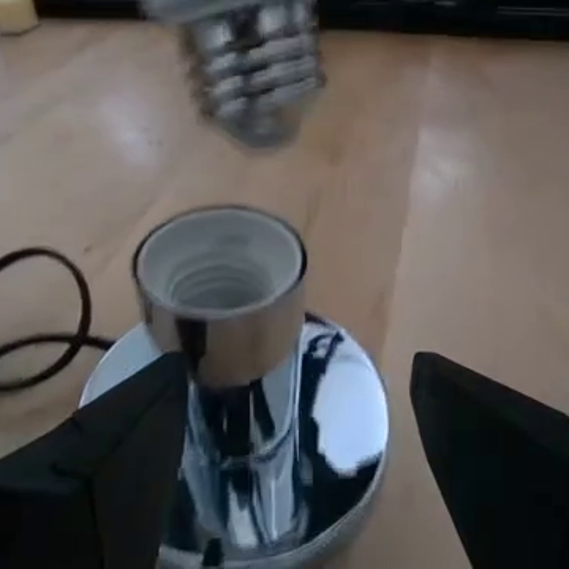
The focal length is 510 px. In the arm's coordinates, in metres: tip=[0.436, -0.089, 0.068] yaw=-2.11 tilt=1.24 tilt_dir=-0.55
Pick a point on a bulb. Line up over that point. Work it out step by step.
Bulb: at (247, 38)
Going straight down, the gripper lands at: (288, 496)
Gap right in the image ≈ -0.012 m
Gap up in the image ≈ 0.023 m
Image right, in the arm's axes = (cos(yaw), sin(yaw)) = (cos(-2.11), sin(-2.11)) = (-0.513, -0.858)
Image up, in the arm's axes = (-sin(yaw), cos(yaw)) = (0.858, -0.513)
Move = gap right * image right + gap up * image up = -0.012 * (-0.513, -0.858) + 0.023 * (0.858, -0.513) = (0.026, -0.002) m
Target = tip + move = (0.436, -0.089) + (0.026, -0.002) = (0.462, -0.091) m
Distance to move = sqrt(0.026^2 + (-0.002)^2) = 0.026 m
Already lined up (within 0.02 m)? 0.026 >= 0.02, so no
